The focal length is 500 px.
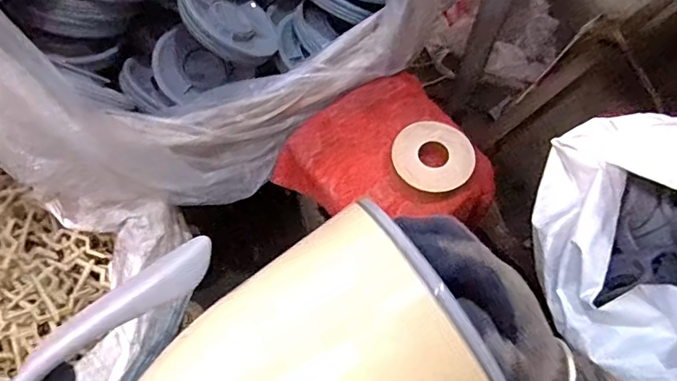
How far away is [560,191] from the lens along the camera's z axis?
0.622 meters

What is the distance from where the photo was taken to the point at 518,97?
1157 millimetres

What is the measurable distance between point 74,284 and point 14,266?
0.071m

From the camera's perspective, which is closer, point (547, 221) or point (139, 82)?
point (547, 221)

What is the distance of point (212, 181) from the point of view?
2.101 feet

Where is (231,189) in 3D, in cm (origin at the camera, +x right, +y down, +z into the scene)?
(-14.2, -0.1, 65.9)

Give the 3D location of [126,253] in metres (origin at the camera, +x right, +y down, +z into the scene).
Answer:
(-0.231, 0.068, 0.546)

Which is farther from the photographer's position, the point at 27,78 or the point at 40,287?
the point at 40,287

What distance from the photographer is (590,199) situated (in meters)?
0.570

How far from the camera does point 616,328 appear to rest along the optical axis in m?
0.566

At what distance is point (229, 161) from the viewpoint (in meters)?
0.650

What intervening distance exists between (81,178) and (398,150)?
1.205 ft

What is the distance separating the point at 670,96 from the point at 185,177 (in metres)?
1.083

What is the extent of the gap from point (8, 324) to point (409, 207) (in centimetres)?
48.6

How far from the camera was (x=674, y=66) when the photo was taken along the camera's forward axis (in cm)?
106.2

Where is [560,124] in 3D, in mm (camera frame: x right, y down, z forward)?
(507, -149, 1138)

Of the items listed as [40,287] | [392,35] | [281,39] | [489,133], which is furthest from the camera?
[489,133]

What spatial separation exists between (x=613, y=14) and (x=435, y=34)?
1.284 ft

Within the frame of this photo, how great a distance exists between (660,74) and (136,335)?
1.174m

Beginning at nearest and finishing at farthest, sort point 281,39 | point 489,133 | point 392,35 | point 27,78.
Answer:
point 27,78
point 392,35
point 281,39
point 489,133

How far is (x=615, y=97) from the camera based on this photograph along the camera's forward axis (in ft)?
3.525

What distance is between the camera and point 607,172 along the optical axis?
23.40 inches

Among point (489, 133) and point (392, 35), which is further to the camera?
point (489, 133)
